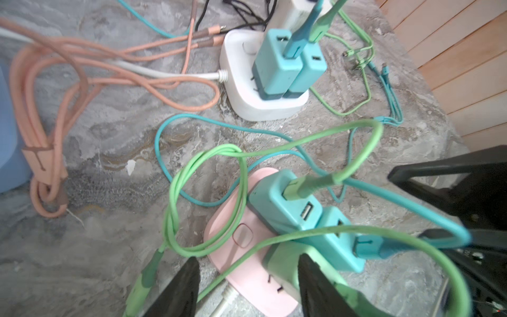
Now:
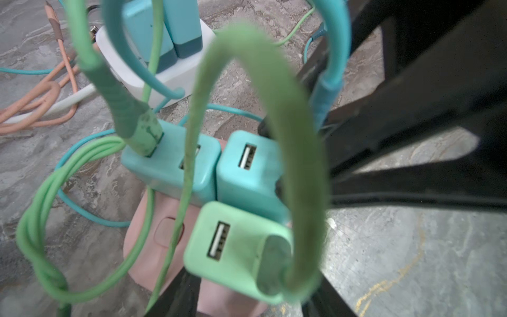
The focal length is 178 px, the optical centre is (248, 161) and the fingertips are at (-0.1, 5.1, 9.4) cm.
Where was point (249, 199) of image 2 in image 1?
[331, 254]
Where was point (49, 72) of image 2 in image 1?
[169, 37]
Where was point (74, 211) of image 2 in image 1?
[160, 171]
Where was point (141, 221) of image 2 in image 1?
[229, 214]
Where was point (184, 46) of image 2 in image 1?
[291, 93]
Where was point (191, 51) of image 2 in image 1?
[291, 97]
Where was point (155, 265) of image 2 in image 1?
[227, 254]
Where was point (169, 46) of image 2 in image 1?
[284, 90]
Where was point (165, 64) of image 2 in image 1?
[273, 97]
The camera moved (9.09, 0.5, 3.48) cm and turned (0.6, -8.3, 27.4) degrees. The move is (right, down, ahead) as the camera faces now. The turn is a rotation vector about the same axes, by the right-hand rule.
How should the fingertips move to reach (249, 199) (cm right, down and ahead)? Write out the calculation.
In image 1: (331, 254)
Lens distortion: small
Without the rotation = (331, 254) rotated by (-0.6, 8.3, -27.4) degrees = (404, 206)
Parallax in x = 404 − 249 = 155 px
Pixels from centre = 404 − 248 = 156 px
Depth = (focal length × move right − pixels from centre × move ahead) / parallax = (178 × 9.09 − 156 × 3.48) / 155 = (1618.02 − 542.88) / 155 = 1075.14 / 155 = 6.9 cm
Right of the camera = (x − centre x) × depth / focal length = (249 − 248) × 6.9 / 178 = 0.0 cm
Down from the camera = (y − centre y) × depth / focal length = (199 − 161) × 6.9 / 178 = 1.5 cm
Offset = (right, down, depth) − fingertips = (0.0, 1.5, 6.9) − (-0.1, 5.1, 9.4) = (0.1, -3.6, -2.5) cm
Is that point where the fingertips would close? no
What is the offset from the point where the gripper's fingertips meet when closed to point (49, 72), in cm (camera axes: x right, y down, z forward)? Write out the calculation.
In image 1: (169, 37)
Lens distortion: small
Without the rotation = (169, 37) rotated by (-0.6, 8.3, -27.4) degrees = (155, 89)
Parallax in x = 155 − 49 = 106 px
Pixels from centre = 155 − 248 = -93 px
Depth = (focal length × move right − pixels from centre × move ahead) / parallax = (178 × 9.09 − (-93) × 3.48) / 106 = (1618.02 − (-323.64)) / 106 = 1941.66 / 106 = 18.3 cm
Right of the camera ≈ -20.5 cm
Down from the camera ≈ -8.7 cm
Offset = (right, down, depth) − fingertips = (-20.5, -8.7, 18.3) − (-0.1, 5.1, 9.4) = (-20.4, -13.8, 8.9) cm
Is that point where the fingertips would close? no
